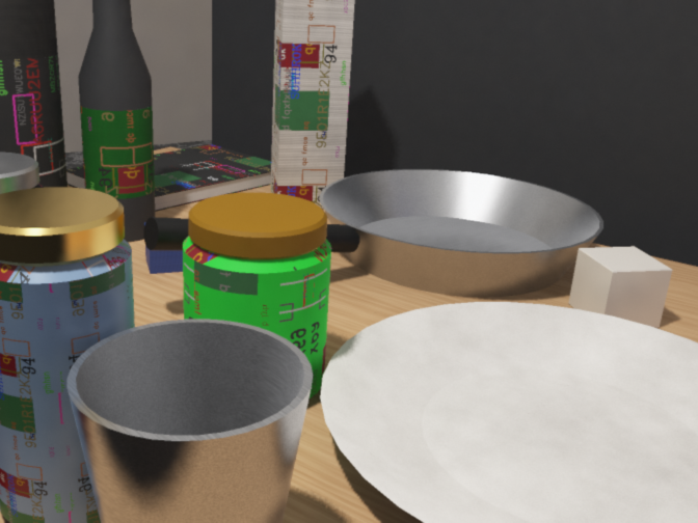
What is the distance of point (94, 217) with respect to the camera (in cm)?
29.3

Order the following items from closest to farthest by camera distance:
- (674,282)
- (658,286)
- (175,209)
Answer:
(658,286)
(674,282)
(175,209)

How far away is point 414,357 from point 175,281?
0.21 m

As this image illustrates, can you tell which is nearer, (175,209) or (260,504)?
(260,504)

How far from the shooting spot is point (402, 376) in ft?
1.51

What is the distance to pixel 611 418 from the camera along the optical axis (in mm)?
444

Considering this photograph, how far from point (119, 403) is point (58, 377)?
0.086 ft

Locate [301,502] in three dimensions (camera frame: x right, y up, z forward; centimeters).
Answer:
(-2.2, -11.3, 36.2)

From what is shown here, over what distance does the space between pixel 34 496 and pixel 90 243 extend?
113mm

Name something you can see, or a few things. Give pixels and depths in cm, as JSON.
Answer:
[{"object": "pan", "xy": [447, 224], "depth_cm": 75.5}, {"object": "cube", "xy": [620, 284], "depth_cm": 55.0}, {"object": "jar", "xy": [261, 268], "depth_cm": 39.2}]

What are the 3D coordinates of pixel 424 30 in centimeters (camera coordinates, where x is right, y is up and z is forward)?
(8.4, 25.9, 87.5)

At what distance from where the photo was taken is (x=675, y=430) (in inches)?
17.24

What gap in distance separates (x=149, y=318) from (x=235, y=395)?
0.23m

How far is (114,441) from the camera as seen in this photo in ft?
0.80

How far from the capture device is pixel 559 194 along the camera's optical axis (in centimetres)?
73.2

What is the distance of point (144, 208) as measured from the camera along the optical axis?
668 millimetres

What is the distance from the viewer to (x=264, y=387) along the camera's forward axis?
0.32 m

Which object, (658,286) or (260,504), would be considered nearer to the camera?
(260,504)
